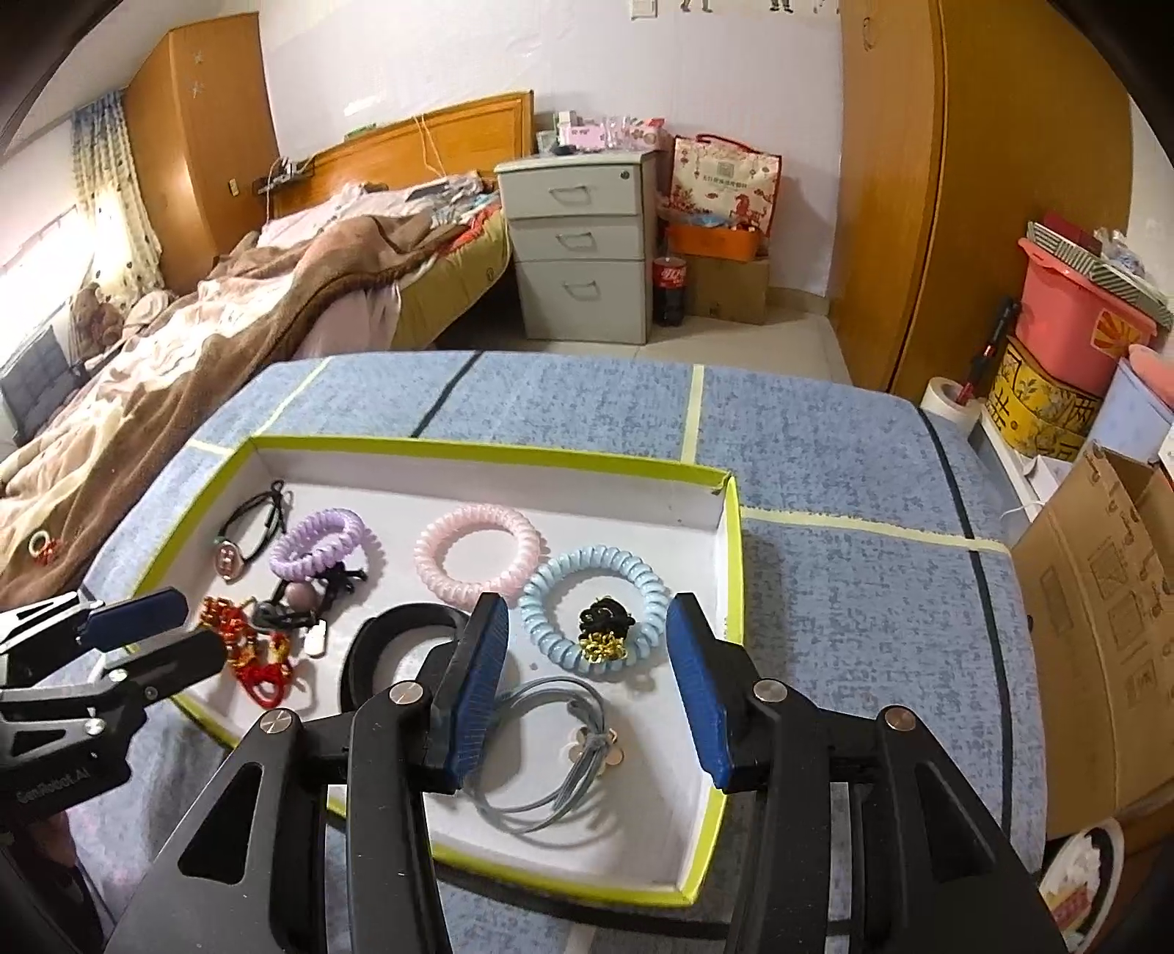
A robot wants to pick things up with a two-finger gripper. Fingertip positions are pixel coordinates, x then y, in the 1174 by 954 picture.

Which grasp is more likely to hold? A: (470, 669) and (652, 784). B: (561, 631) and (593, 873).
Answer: A

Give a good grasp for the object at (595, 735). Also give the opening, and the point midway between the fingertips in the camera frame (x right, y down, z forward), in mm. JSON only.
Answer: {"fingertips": [[541, 753], [635, 724]], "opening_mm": 31, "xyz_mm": [1, 78, 128]}

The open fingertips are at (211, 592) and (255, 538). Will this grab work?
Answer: Yes

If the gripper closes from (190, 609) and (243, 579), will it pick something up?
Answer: No

